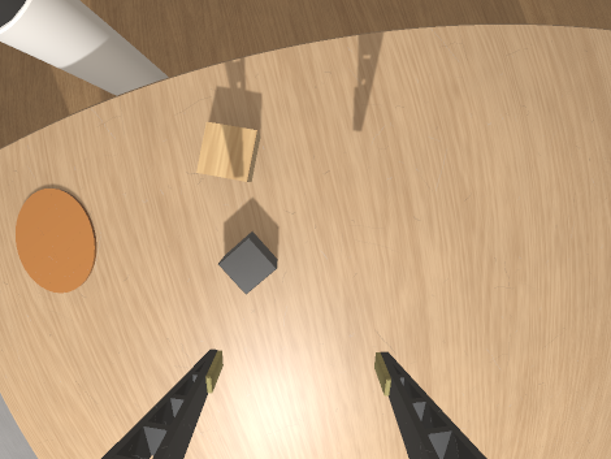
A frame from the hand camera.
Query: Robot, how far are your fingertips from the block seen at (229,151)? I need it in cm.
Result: ~14.5 cm
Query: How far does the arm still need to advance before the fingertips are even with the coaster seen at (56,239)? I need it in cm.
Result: ~11.7 cm
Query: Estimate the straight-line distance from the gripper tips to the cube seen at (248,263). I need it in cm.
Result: ~10.7 cm
